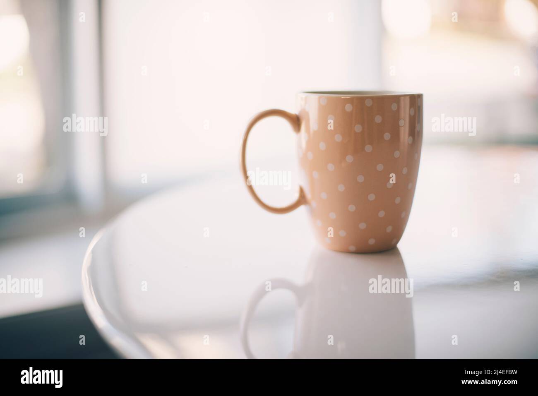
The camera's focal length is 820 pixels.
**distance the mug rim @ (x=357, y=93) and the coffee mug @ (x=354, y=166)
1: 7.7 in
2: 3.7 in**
2

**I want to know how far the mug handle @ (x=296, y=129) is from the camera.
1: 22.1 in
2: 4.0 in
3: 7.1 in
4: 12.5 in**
1

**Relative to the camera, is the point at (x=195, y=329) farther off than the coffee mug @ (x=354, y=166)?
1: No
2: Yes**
1

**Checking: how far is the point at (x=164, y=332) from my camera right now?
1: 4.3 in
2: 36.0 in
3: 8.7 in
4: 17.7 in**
4

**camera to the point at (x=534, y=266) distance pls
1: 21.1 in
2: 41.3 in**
1

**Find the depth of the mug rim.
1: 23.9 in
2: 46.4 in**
1

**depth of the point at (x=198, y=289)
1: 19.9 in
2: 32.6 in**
1

